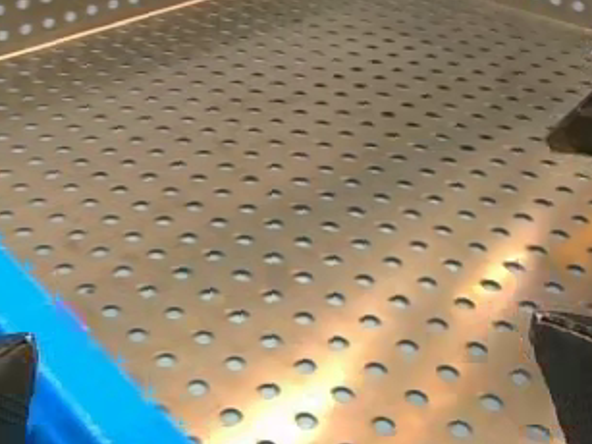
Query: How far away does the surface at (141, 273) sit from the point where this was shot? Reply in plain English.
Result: It's roughly 266 mm from the lens.
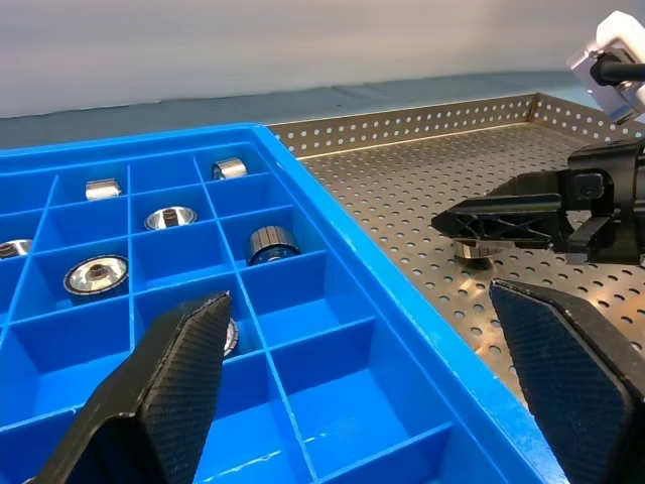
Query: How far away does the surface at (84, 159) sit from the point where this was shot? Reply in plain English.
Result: It's roughly 291 mm from the lens.
